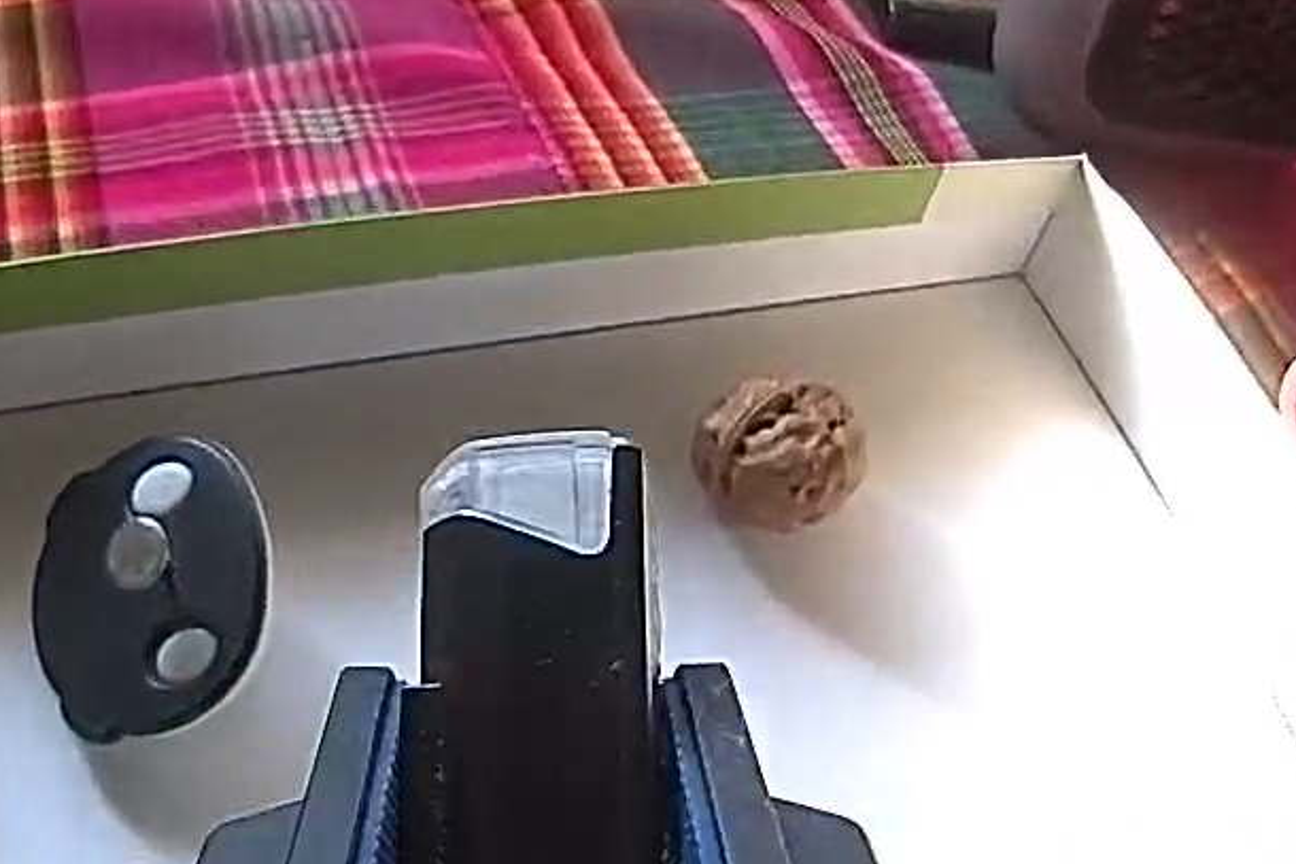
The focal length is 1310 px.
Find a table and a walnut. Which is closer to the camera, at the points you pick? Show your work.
Table: pixel (194, 58), depth ≈ 28.5 cm
Walnut: pixel (778, 444), depth ≈ 20.7 cm
Depths: 20.7 < 28.5
Closer: walnut
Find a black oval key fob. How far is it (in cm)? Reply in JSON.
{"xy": [151, 589], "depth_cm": 17.8}
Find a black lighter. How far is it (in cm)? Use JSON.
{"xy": [544, 801], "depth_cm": 10.0}
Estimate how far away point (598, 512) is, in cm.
11.1
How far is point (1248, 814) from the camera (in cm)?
19.6
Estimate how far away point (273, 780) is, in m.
0.18
